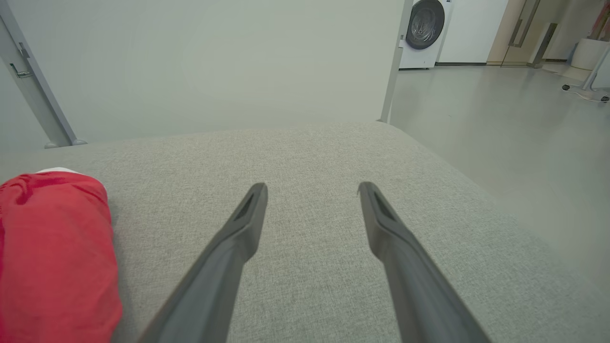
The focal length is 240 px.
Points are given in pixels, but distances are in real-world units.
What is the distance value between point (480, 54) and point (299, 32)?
125.38 inches

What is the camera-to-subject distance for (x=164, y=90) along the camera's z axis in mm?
606

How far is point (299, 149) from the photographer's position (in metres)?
0.347

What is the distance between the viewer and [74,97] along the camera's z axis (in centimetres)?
56.6

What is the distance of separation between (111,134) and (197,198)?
591 millimetres

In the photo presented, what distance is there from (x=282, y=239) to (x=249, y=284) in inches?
1.85

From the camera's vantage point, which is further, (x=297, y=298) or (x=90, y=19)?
(x=90, y=19)

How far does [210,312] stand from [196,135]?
1.248ft

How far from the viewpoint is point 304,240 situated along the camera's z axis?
21.2 cm

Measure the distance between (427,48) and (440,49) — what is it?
186mm

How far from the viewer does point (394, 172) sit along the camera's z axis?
0.306 m

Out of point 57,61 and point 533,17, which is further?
point 533,17

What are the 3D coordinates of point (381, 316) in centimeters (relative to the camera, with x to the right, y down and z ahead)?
(5.4, 10.3, 16.5)

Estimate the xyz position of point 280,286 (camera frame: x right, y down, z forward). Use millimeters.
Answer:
(-18, 88, 179)

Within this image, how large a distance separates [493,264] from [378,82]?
0.630 metres

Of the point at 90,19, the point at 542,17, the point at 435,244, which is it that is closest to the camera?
the point at 435,244

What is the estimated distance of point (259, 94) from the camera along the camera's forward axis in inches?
26.14

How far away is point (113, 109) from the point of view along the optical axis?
1.980 feet

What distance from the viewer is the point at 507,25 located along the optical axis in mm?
2537

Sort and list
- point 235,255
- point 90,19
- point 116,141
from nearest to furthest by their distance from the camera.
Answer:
point 235,255
point 116,141
point 90,19

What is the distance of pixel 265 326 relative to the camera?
15.8cm

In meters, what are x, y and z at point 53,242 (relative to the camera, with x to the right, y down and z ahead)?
(-0.160, 0.046, 0.142)

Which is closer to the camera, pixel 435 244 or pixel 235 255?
pixel 235 255
